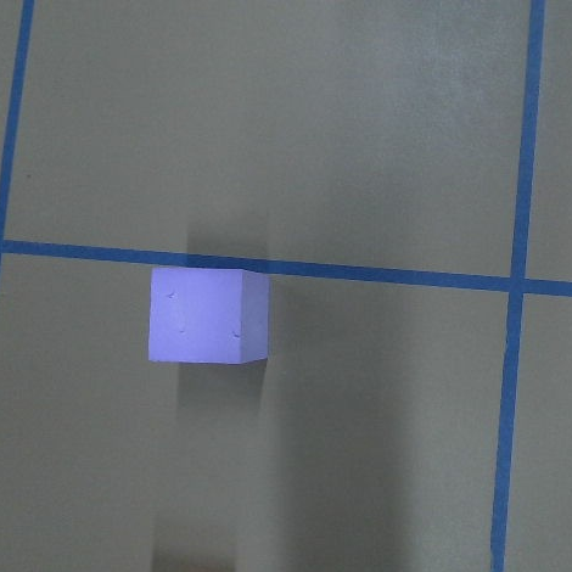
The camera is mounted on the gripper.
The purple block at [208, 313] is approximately 3.0 in in width.
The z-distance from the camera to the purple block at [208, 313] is 14.1 in.
